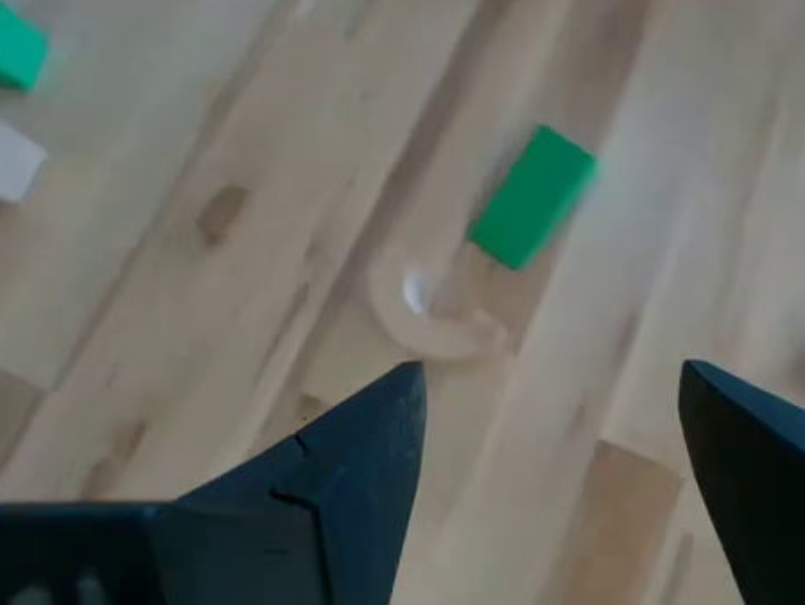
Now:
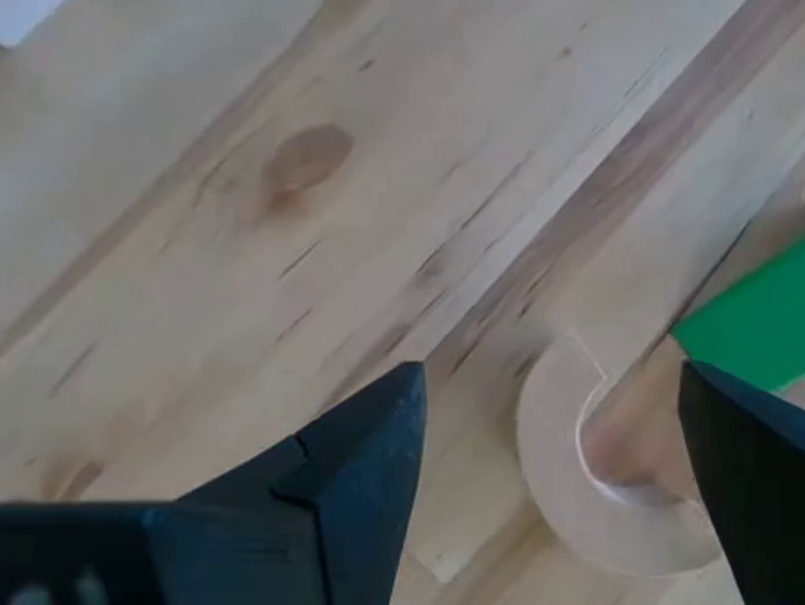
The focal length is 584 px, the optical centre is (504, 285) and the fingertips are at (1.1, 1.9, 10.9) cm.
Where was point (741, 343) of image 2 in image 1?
[505, 229]
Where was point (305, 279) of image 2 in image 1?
[240, 277]
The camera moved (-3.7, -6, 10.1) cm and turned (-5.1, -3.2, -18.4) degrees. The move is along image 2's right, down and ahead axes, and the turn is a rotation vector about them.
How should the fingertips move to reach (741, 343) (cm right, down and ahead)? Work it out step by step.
Same point in image 1: (505, 229)
Lens distortion: small
Without the rotation = (505, 229) rotated by (5.1, 3.2, 18.4) degrees = (564, 185)
Disparity in x = 564 − 741 = -177 px
Pixels from centre = 564 − 504 = 60 px
Depth = (focal length × move right − pixels from centre × move ahead) / disparity = (584 × (-3.7) − 60 × 10.1) / (-177) = (-2160.8 − 606) / (-177) = -2766.8 / (-177) = 15.6 cm
Right of the camera = (x − centre x) × depth / focal length = (741 − 504) × 15.6 / 584 = 6.3 cm
Down from the camera = (y − centre y) × depth / focal length = (343 − 285) × 15.6 / 584 = 1.5 cm
Offset = (right, down, depth) − fingertips = (6.3, 1.5, 15.6) − (1.1, 1.9, 10.9) = (5.2, -0.4, 4.7) cm
Between the fingers? no
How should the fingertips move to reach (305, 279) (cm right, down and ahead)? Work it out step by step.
Same point in image 1: (240, 277)
Lens distortion: small
Without the rotation = (240, 277) rotated by (5.1, 3.2, 18.4) degrees = (299, 149)
Disparity in y = 149 − 279 = -130 px
Pixels from centre = 149 − 285 = -136 px
Depth = (focal length × move down − pixels from centre × move ahead) / disparity = (584 × (-6) − (-136) × 10.1) / (-130) = (-3504 − (-1373.6)) / (-130) = -2130.4 / (-130) = 16.4 cm
Right of the camera = (x − centre x) × depth / focal length = (305 − 504) × 16.4 / 584 = -5.6 cm
Down from the camera = (y − centre y) × depth / focal length = (279 − 285) × 16.4 / 584 = -0.2 cm
Offset = (right, down, depth) − fingertips = (-5.6, -0.2, 16.4) − (1.1, 1.9, 10.9) = (-6.7, -2.1, 5.5) cm
Between the fingers? no
